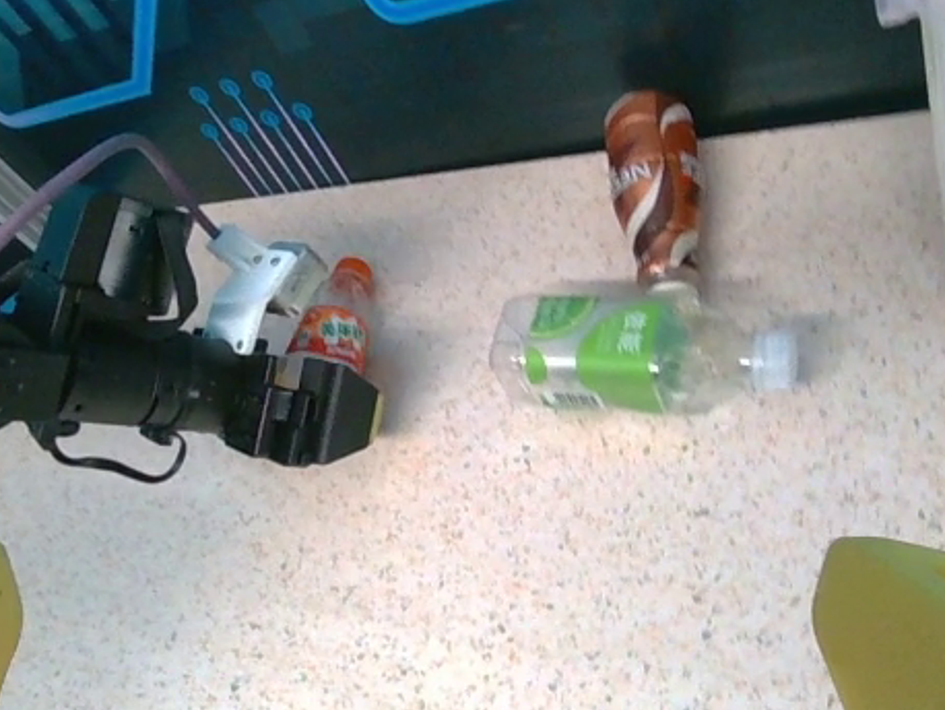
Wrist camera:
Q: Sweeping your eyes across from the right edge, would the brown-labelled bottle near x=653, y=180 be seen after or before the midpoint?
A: before
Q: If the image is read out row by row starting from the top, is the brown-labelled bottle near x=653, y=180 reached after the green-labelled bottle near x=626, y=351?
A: no
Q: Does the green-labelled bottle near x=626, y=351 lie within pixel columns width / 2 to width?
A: yes
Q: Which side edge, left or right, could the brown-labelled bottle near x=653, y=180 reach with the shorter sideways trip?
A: right
